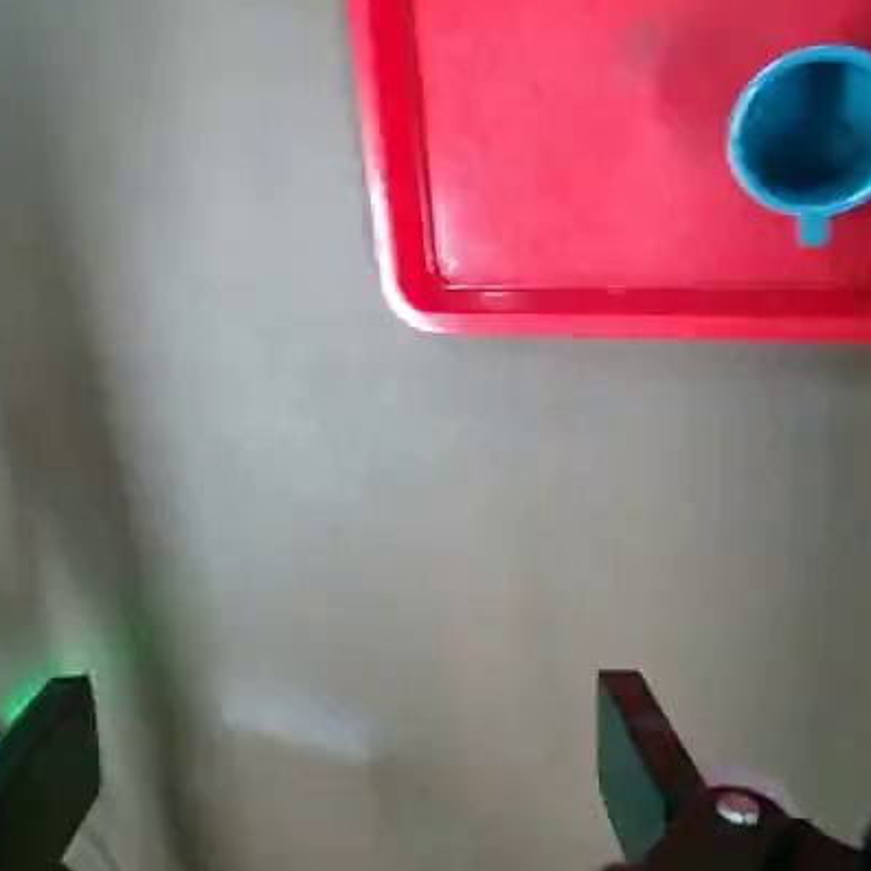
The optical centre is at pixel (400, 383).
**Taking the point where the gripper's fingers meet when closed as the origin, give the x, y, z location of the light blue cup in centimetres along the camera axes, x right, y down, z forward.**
(22.8, -19.0, 28.2)

